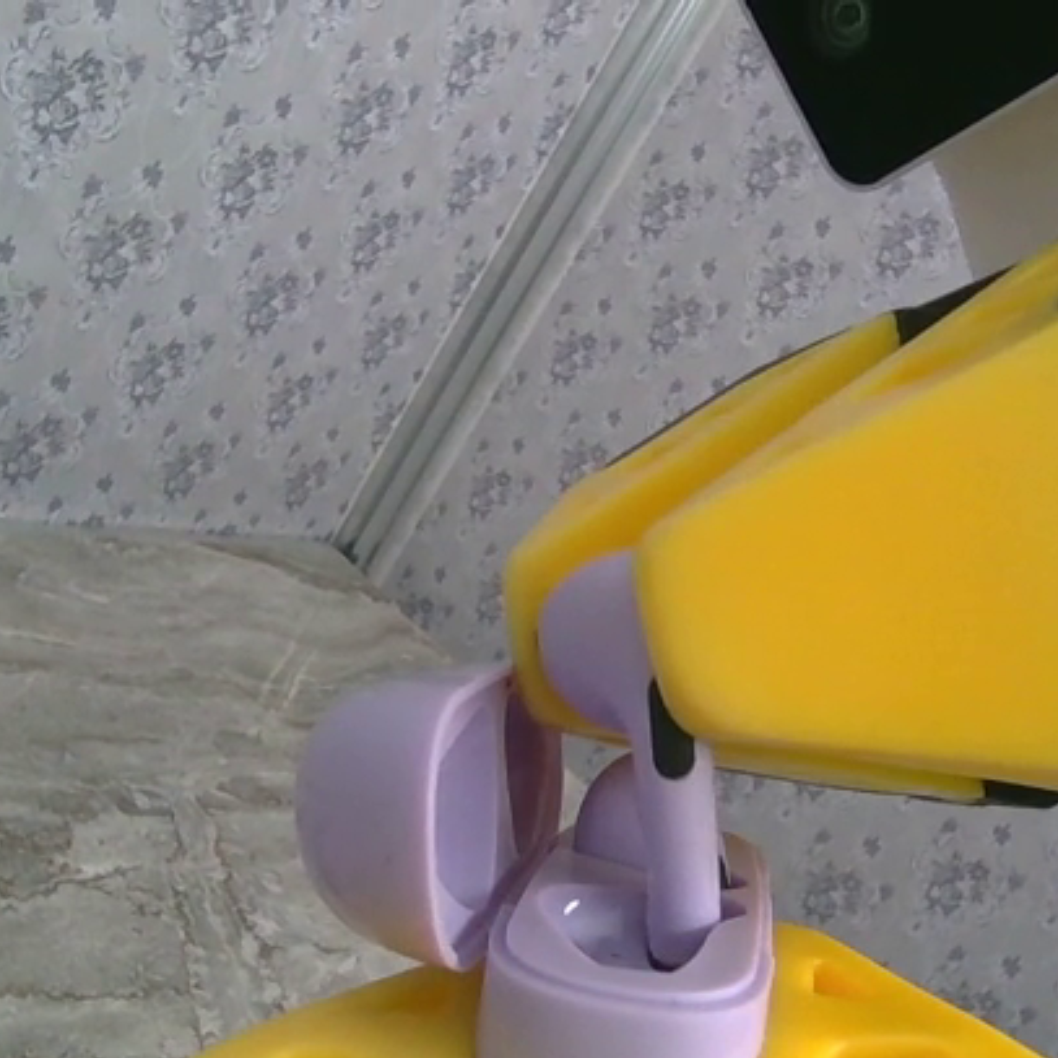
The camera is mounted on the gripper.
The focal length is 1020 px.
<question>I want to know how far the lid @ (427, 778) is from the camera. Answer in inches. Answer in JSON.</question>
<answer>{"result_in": 3}</answer>
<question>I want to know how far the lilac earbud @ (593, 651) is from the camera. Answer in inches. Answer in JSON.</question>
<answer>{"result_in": 3}</answer>
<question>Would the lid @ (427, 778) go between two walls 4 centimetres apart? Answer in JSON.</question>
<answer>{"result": true}</answer>
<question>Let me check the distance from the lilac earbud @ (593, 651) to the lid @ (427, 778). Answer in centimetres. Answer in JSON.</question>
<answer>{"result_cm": 2}</answer>
